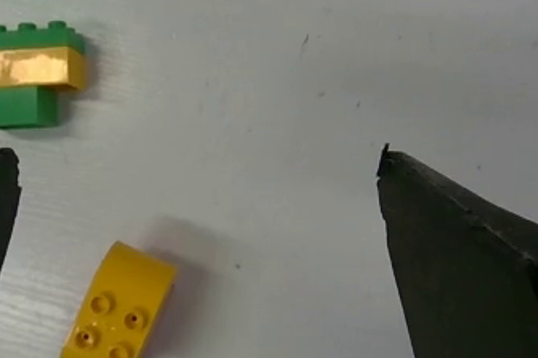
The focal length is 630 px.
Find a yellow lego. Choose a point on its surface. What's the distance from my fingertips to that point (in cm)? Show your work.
Where the fingertips would meet: pixel (196, 166), depth: about 14.9 cm
Yellow lego: pixel (132, 283), depth: about 27.8 cm
Forward = object depth - fingertip depth = 27.8 - 14.9 = 12.9 cm
Right of the fingertips: about -3.3 cm
Down from the fingertips: about 6.7 cm
Distance = sqrt(forward^2 + right^2 + down^2) = sqrt(12.9^2 + (-3.3)^2 + 6.7^2) = 14.9 cm
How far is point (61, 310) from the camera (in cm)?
33.1
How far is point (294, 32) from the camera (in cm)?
34.2
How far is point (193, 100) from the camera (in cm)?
34.0
